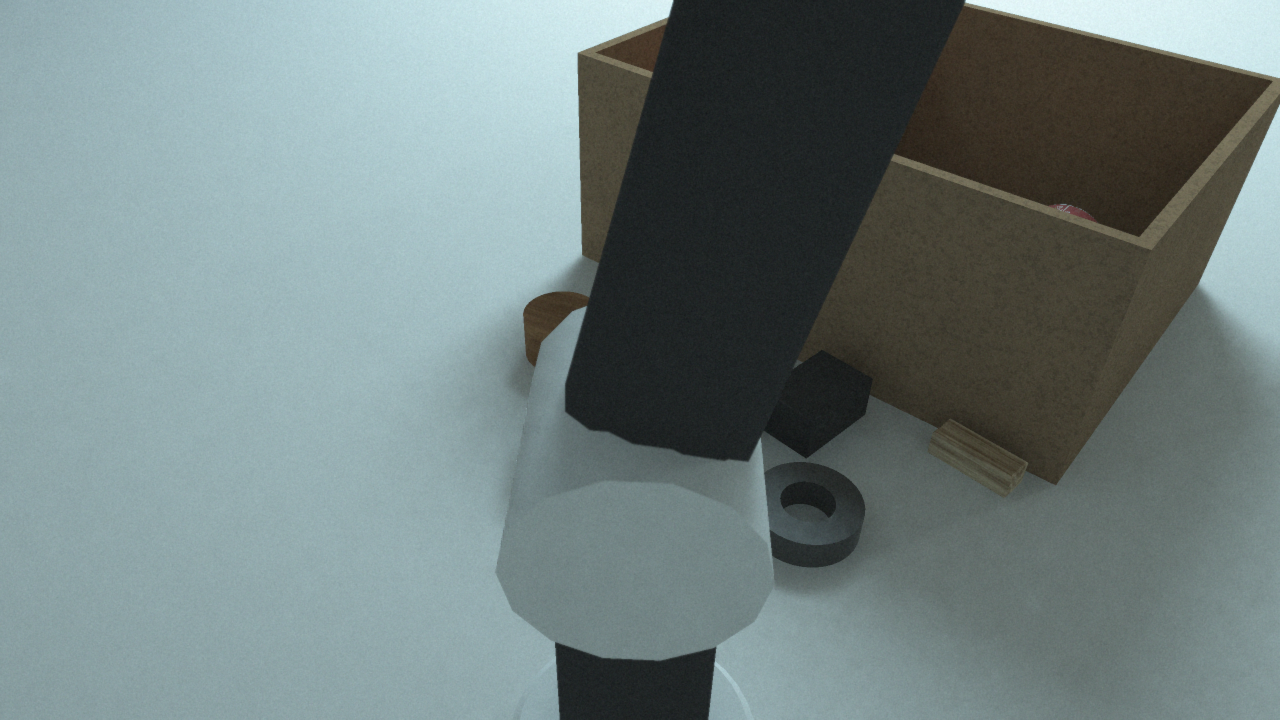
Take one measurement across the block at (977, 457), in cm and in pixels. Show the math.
Real span ≈ 5.8 cm
Edges: (934, 431), (1019, 482)
Span in the image = √((1019 − 934)² + (482 − 431)²) = 99 px
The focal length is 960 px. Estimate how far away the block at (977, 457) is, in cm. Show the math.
Distance from the camera = focal length × real span / span in the image = 960 × 5.8 / 99 = 56.2 cm
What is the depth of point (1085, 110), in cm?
76.1
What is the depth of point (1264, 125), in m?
0.66
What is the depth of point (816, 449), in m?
0.61
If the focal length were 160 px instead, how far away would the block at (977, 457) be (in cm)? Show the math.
Distance from the camera = focal length × real span / span in the image = 160 × 5.8 / 99 = 9.4 cm
